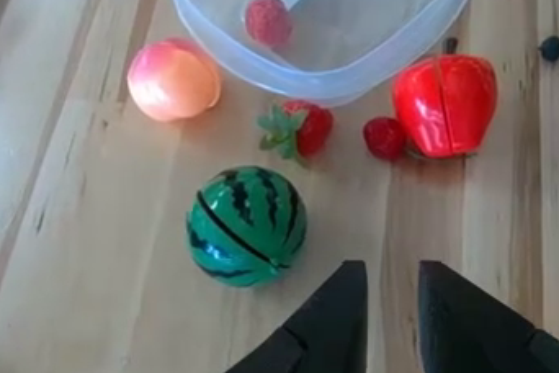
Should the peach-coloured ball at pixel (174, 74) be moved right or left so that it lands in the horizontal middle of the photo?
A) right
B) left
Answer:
A
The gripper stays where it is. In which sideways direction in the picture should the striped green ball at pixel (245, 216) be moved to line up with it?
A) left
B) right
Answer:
B
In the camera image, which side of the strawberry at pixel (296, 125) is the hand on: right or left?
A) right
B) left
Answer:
A
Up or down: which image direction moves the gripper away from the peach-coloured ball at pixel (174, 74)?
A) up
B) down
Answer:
B
